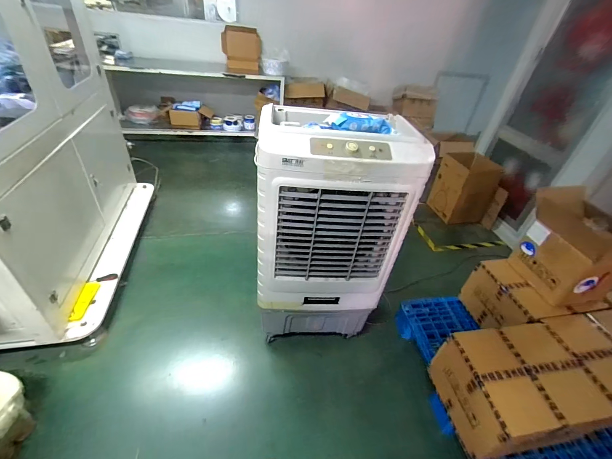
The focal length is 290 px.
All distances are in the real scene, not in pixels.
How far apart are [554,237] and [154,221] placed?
8.554 feet

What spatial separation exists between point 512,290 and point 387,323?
0.698 meters

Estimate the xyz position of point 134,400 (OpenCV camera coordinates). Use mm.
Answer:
(-766, 762, 1301)

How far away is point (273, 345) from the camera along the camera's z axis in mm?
1542

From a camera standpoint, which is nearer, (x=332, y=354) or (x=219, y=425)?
(x=219, y=425)

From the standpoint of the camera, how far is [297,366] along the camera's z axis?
1.544 metres

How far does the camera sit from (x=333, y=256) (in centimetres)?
116.3

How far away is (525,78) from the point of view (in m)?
1.848

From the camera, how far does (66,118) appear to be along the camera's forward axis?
1472 mm

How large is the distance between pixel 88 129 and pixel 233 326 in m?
1.375

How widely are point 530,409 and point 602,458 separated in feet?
1.578

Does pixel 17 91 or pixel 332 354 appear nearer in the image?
pixel 332 354

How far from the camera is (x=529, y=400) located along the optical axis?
41.13 inches

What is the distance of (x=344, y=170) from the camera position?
36.47 inches

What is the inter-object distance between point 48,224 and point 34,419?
32.28 inches

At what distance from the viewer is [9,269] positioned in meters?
1.088

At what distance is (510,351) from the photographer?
3.836 feet

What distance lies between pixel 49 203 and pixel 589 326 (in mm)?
2643

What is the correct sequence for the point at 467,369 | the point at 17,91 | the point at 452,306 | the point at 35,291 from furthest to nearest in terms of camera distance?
the point at 17,91 > the point at 452,306 > the point at 35,291 > the point at 467,369

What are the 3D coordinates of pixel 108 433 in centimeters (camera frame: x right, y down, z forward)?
(-80.9, 83.5, 119.5)

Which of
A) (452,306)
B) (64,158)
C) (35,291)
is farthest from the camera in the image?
(452,306)

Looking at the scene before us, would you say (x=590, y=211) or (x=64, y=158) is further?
(x=64, y=158)

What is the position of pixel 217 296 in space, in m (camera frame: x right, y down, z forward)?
(-0.532, 0.402, 1.761)
